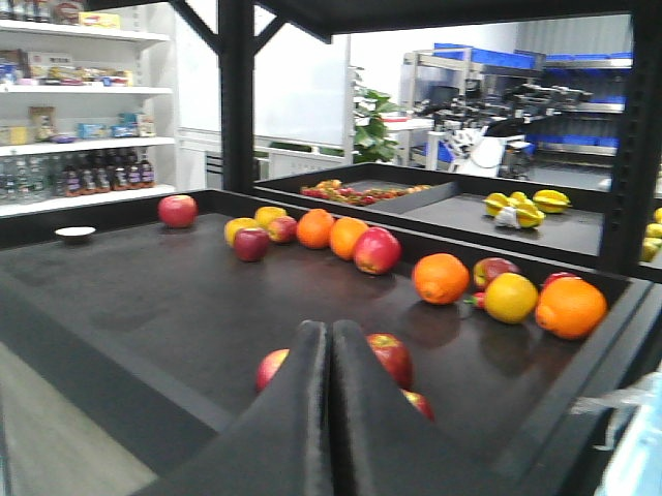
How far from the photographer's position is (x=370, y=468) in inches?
2.53

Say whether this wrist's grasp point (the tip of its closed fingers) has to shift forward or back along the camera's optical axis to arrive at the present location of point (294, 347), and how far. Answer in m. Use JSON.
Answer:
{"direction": "back", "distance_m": 0.019}

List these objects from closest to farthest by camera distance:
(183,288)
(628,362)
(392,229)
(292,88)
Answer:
(628,362) → (183,288) → (392,229) → (292,88)

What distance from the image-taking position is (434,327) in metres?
0.818

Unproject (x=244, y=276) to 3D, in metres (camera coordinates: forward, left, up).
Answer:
(1.016, 0.166, -0.089)

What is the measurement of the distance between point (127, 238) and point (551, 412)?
1.034m

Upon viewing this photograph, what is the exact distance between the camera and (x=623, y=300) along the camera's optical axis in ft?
2.541

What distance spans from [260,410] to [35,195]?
304.5 cm

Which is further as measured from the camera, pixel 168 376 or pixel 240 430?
pixel 168 376

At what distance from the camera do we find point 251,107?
1498mm

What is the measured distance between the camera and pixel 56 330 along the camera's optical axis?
651 mm

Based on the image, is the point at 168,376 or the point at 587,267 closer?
the point at 168,376

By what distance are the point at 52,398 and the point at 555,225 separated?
127.1 cm

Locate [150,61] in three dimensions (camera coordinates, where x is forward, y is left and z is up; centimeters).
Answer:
(330.3, 113.4, 109.0)

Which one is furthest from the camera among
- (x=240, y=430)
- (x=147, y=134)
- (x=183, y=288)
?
(x=147, y=134)

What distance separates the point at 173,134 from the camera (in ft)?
10.782

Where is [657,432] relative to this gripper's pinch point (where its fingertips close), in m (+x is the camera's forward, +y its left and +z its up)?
(0.225, -0.220, -0.105)

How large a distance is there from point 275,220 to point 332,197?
46.3cm

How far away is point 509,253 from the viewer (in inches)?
38.89

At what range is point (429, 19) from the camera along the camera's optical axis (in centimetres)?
144.0

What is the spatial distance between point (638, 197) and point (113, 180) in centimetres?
273.2

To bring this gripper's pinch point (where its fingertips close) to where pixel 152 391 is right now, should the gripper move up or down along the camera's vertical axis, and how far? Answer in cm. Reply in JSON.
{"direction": "down", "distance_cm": 13.0}

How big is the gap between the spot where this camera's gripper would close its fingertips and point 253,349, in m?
0.637

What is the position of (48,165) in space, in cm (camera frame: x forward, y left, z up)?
(275.8, 149.0, 35.1)

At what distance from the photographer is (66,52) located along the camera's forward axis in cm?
286.2

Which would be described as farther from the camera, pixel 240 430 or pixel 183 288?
pixel 183 288

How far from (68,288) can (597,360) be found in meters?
0.844
